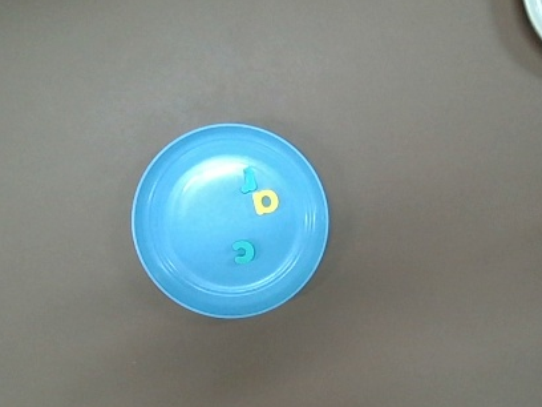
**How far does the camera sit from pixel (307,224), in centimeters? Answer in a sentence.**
The range from the camera to pixel (307,224) is 54.0 centimeters.

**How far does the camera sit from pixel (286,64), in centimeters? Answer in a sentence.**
The range from the camera to pixel (286,64) is 53.5 centimeters.

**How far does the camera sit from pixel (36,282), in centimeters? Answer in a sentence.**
The range from the camera to pixel (36,282) is 53.3 centimeters.

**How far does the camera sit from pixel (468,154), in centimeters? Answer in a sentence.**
The range from the camera to pixel (468,154) is 55.7 centimeters.

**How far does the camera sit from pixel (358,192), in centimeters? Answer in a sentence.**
The range from the camera to pixel (358,192) is 55.1 centimeters.

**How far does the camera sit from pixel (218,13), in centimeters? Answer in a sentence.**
The range from the camera to pixel (218,13) is 52.7 centimeters.

